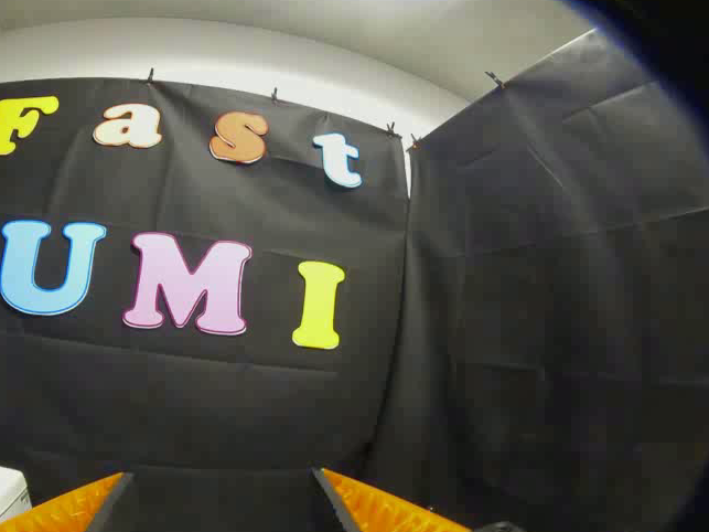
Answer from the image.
The camera sees the spot at (425, 131) at a depth of 174 cm.
The range from the camera to the spot at (149, 226) is 92 cm.
From the viewpoint of this photo, the spot at (457, 344) is 110 cm away.
The distance from the camera to the spot at (144, 93) comes out to 103 cm.
Measured from the camera, the spot at (419, 481) is 96 cm away.
